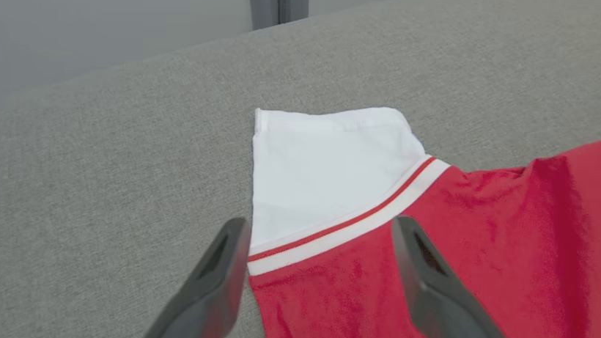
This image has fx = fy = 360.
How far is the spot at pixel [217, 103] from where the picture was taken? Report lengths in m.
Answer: 0.300 m.
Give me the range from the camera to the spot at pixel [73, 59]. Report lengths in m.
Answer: 0.607 m.
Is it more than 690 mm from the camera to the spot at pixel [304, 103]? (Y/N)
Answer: N.
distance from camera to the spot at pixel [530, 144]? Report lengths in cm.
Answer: 27.9 cm.
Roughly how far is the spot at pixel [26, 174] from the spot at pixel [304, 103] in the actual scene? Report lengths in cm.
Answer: 20.7 cm.
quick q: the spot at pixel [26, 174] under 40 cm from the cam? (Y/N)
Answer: Y.
